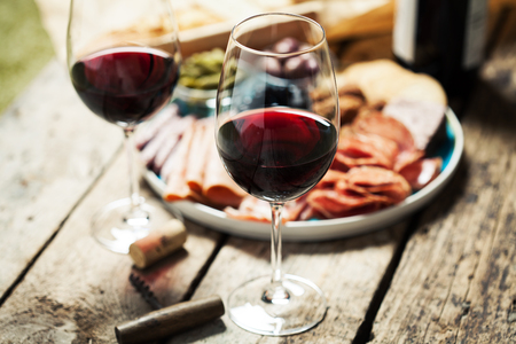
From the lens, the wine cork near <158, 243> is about 60.4 centimetres away.
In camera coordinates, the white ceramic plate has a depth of 61.3 centimetres.
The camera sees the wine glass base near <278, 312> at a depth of 56.1 centimetres.
